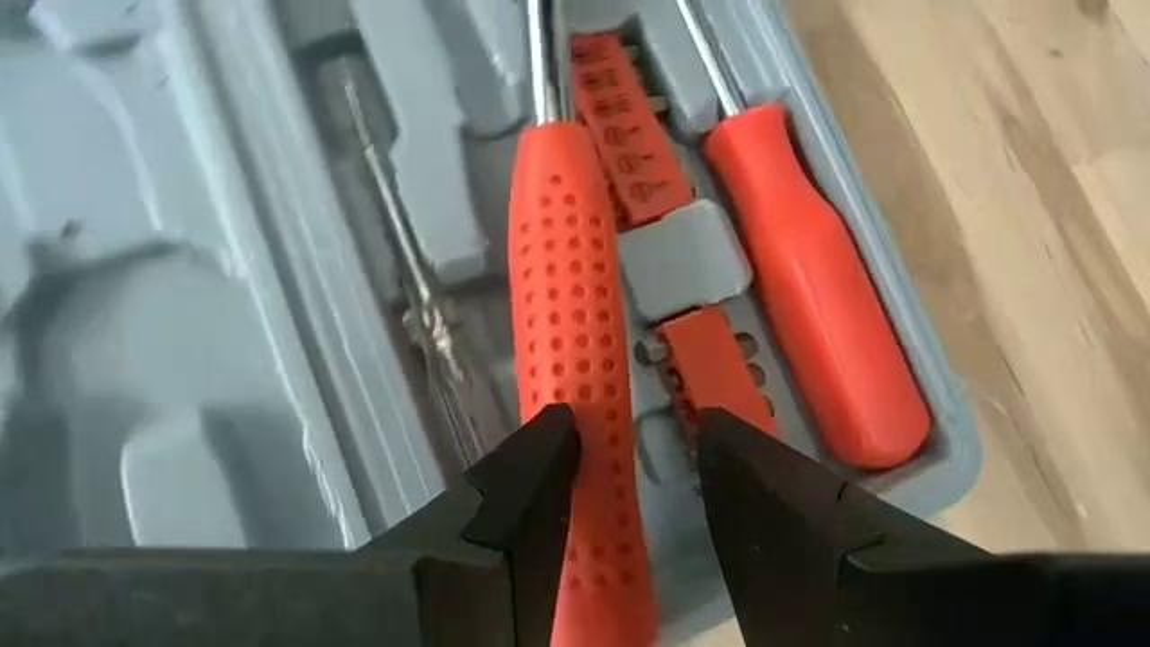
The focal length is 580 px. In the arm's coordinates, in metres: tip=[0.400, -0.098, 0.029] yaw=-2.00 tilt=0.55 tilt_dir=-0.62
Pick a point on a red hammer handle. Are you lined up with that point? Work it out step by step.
Red hammer handle: at (575, 342)
Going straight down, the gripper lands at: (633, 431)
Error right in the picture ≈ -0.012 m
Error up in the picture ≈ 0.016 m
Picture right, in the arm's axes = (cos(yaw), sin(yaw)) = (cos(-2.00), sin(-2.00)) = (-0.416, -0.909)
Picture up, in the arm's axes = (-sin(yaw), cos(yaw)) = (0.909, -0.416)
Move = error right · picture right + error up · picture up = -0.012 · (-0.416, -0.909) + 0.016 · (0.909, -0.416) = (0.020, 0.004) m
Target = tip + move = (0.400, -0.098) + (0.020, 0.004) = (0.420, -0.094) m
Length of the move = √(0.020² + 0.004²) = 0.02040 m
Lined up (within 0.02 m)? 0.02040 ≥ 0.02, so no
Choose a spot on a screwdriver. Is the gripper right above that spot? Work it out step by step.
Screwdriver: at (818, 308)
Going straight down, the gripper lands at: (633, 431)
Error right in the picture ≈ 0.045 m
Error up in the picture ≈ 0.027 m
Picture right, in the arm's axes = (cos(yaw), sin(yaw)) = (cos(-2.00), sin(-2.00)) = (-0.416, -0.909)
Picture up, in the arm's axes = (-sin(yaw), cos(yaw)) = (0.909, -0.416)
Move = error right · picture right + error up · picture up = 0.045 · (-0.416, -0.909) + 0.027 · (0.909, -0.416) = (0.006, -0.052) m
Target = tip + move = (0.400, -0.098) + (0.006, -0.052) = (0.406, -0.150) m
Length of the move = √(0.006² + (-0.052)²) = 0.052 m
Lined up (within 0.02 m)? 0.052 ≥ 0.02, so no
